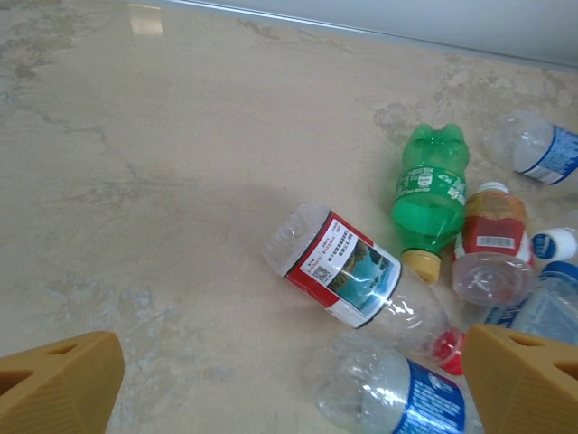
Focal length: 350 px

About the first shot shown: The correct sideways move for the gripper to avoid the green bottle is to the left.
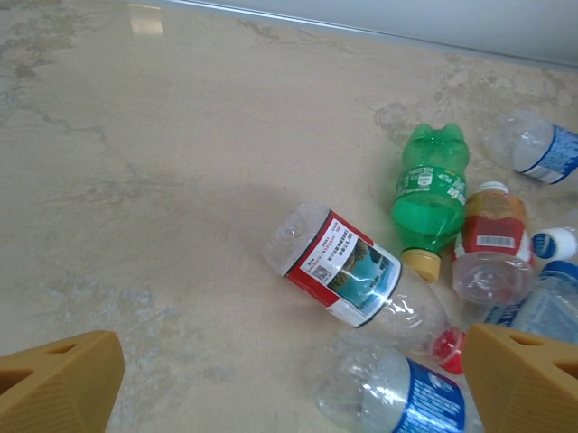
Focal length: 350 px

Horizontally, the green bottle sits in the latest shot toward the right.
